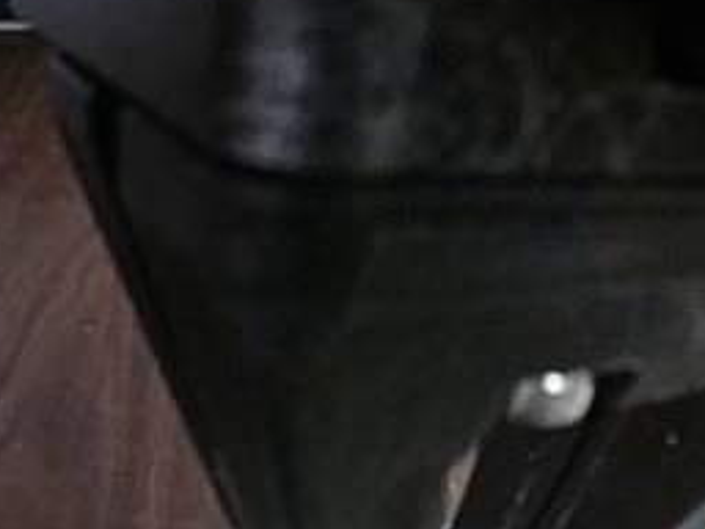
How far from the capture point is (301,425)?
0.139ft

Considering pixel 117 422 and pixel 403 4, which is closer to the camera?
pixel 403 4

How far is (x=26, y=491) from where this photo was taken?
0.180m

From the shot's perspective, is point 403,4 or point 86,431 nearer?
point 403,4

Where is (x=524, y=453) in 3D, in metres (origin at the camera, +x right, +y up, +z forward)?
(0.017, -0.019, 0.091)

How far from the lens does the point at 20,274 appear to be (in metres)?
0.232

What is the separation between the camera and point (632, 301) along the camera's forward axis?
0.045 meters

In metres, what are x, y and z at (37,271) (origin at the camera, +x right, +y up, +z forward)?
(-0.082, -0.001, 0.232)

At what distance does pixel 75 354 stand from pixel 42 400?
0.054ft

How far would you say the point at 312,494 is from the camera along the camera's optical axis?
0.155 ft

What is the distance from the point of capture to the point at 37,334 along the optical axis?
215 millimetres

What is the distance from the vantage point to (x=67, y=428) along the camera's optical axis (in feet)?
0.635

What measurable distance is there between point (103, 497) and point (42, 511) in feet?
0.043

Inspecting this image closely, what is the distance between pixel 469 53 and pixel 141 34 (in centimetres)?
1.9

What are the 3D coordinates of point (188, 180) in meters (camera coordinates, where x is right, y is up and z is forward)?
(-0.008, 0.004, 0.043)

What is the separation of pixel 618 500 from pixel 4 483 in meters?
0.141

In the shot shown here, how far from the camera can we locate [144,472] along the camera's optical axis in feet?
0.612

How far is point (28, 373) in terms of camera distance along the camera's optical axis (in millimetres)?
206
